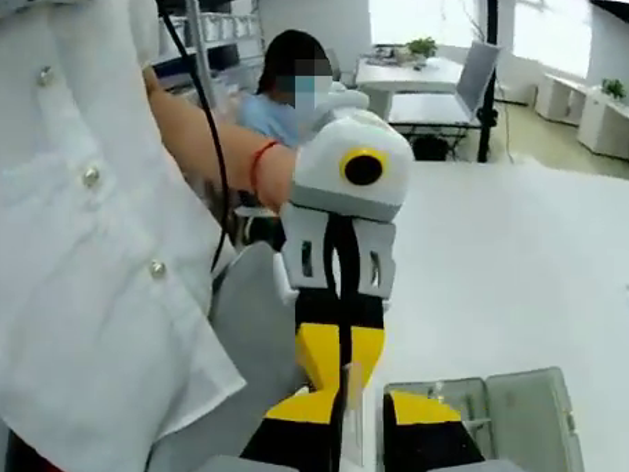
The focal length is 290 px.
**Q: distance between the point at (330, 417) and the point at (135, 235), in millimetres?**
173

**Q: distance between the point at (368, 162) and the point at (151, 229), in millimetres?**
160

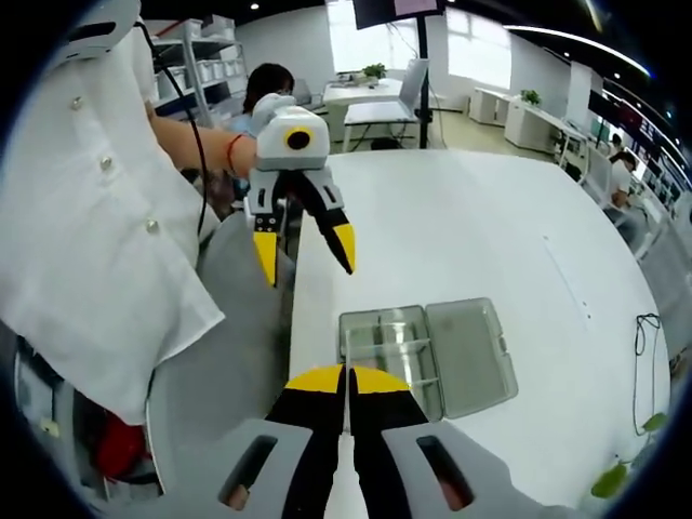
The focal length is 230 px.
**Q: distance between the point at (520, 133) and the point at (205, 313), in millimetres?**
4074

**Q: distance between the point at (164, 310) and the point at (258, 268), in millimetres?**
187

